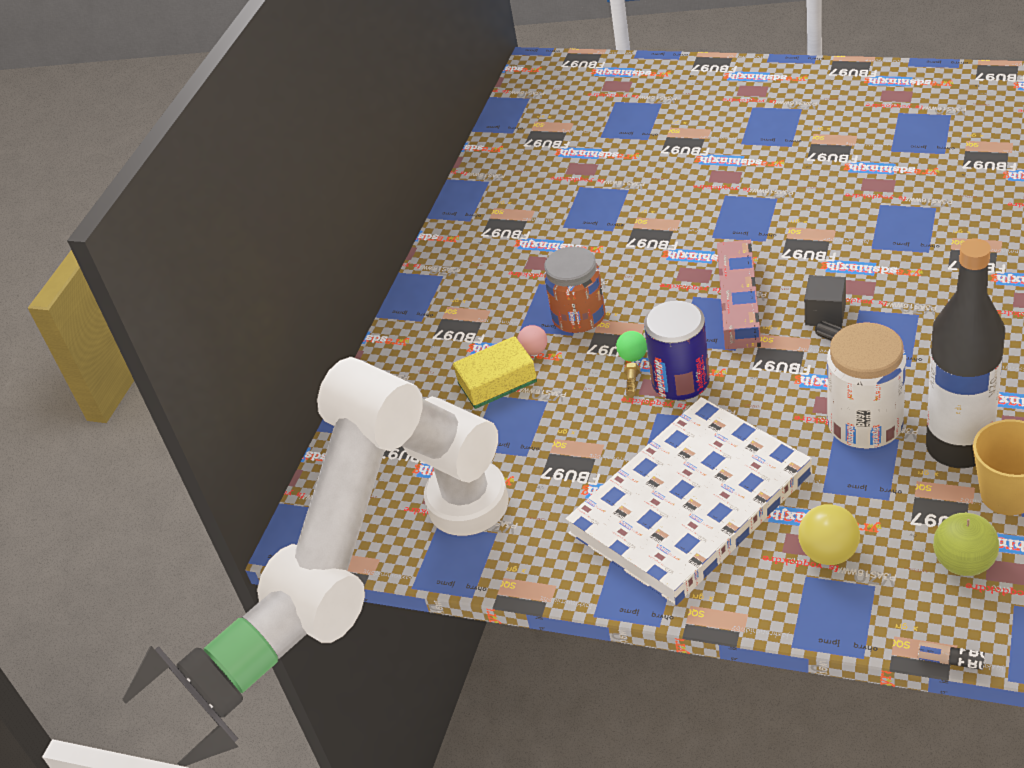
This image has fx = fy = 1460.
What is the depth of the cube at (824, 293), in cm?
189.1
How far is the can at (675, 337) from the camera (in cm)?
185.8
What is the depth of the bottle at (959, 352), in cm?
154.2
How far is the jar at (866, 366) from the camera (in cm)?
174.3
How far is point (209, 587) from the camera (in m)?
2.806
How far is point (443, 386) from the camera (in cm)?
192.0
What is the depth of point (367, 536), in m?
1.757
